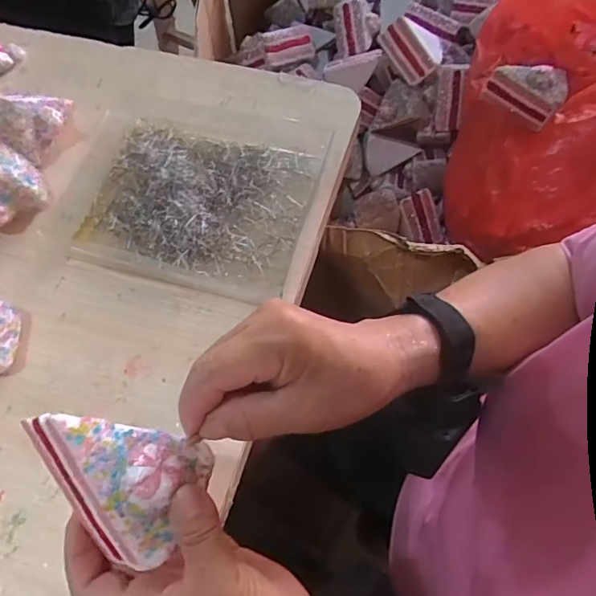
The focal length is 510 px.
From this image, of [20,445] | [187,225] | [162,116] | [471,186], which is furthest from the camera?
[471,186]

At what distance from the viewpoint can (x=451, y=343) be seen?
29.4 cm

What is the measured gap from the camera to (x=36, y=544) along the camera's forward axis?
1.152 ft

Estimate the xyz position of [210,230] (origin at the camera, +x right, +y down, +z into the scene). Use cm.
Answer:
(-7.7, -5.8, 44.3)

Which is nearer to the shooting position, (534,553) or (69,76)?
(534,553)

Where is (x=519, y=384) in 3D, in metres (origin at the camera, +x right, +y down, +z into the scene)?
(0.137, 0.054, 0.315)

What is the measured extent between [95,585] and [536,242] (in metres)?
0.621

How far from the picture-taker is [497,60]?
78.8 cm

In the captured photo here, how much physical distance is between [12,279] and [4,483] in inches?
6.73

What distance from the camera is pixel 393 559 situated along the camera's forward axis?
45.0 cm

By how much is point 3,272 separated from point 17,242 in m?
0.031

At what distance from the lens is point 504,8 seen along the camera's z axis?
2.604 feet

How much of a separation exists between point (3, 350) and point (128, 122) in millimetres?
256

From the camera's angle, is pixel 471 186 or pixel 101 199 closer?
pixel 101 199

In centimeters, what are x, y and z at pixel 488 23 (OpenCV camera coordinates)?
(29.9, -43.0, 79.7)

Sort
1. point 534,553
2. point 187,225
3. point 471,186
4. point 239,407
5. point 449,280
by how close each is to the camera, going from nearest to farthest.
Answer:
point 239,407 → point 534,553 → point 187,225 → point 449,280 → point 471,186

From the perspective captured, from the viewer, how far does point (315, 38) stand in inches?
36.11

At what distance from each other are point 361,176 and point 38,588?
0.746 meters

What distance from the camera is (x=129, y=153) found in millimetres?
473

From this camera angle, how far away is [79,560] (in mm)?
263

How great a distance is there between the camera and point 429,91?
851 mm

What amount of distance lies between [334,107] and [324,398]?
37.6 centimetres

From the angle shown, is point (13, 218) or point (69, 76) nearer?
point (13, 218)
